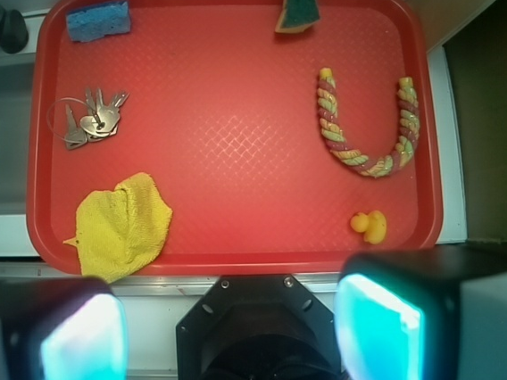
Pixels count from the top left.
How wide does the blue sponge located at <91, 22> measure? Reply in plain English. Answer: The blue sponge located at <91, 22> measures 0.031 meters across.
Now find how far the red tray located at <220, 121> is from the blue sponge located at <91, 22>. Reply in plain English. Answer: From the blue sponge located at <91, 22> to the red tray located at <220, 121> it is 0.162 meters.
